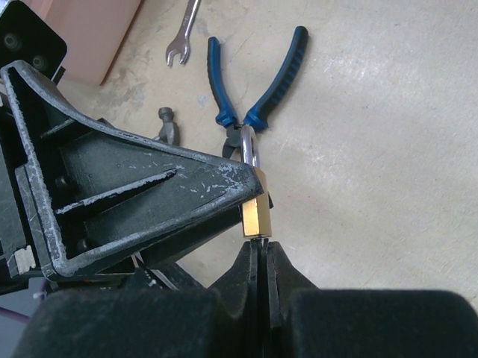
(1) Taking rightward in the camera view as positive, is the sideways position of the silver wrench @ (179,45) minus that of the gripper negative or positive?
Solution: negative
(2) If the photo were rotated 180 degrees, would the silver wrench @ (179,45) be to the right or left of the small brass padlock @ (256,210)?
Solution: right
(3) Suppose you skip the silver wrench @ (179,45) except when it is nearer the camera than the small brass padlock @ (256,210). Do you skip the silver wrench @ (179,45)?
Solution: yes
